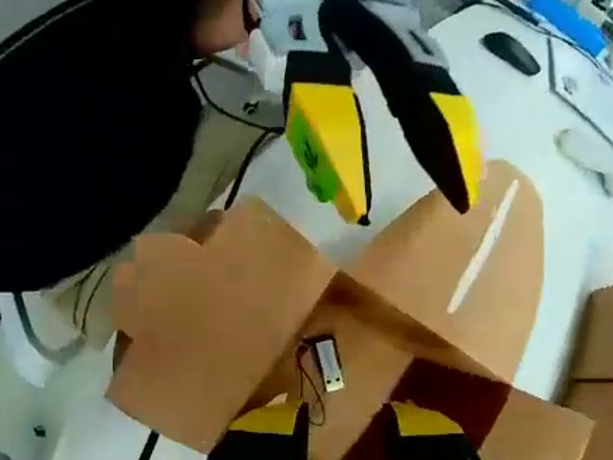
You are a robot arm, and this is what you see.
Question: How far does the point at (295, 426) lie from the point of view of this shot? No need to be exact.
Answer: 9 cm, roughly.

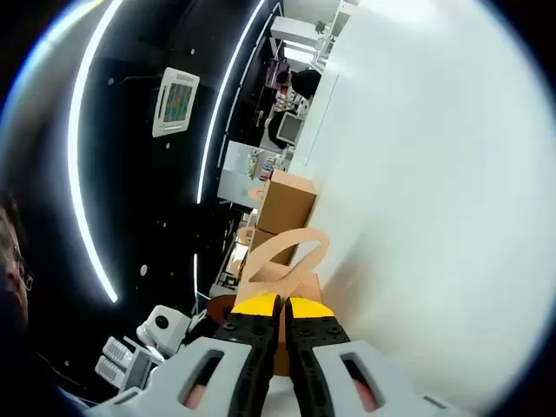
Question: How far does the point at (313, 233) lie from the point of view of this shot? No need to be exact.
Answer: 15 cm, roughly.

